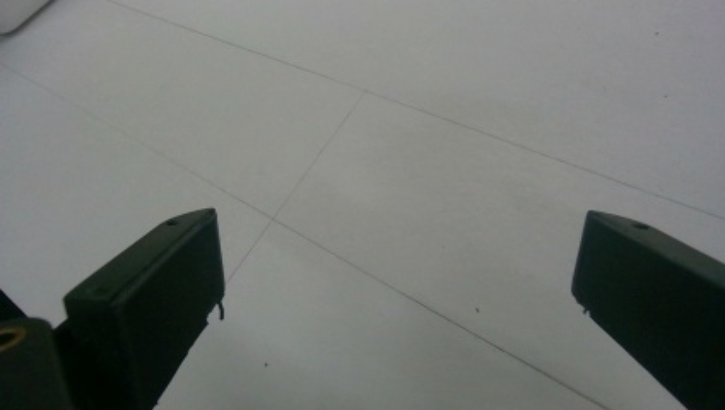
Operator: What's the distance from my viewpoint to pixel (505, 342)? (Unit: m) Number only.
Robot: 0.150
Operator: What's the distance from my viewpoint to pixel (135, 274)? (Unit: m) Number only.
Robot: 0.063
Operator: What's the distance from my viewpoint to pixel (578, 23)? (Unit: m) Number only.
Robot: 0.213
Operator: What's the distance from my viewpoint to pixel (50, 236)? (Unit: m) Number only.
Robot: 0.218
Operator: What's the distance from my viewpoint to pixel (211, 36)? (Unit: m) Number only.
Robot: 0.269
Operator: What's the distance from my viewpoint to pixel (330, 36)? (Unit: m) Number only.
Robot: 0.246
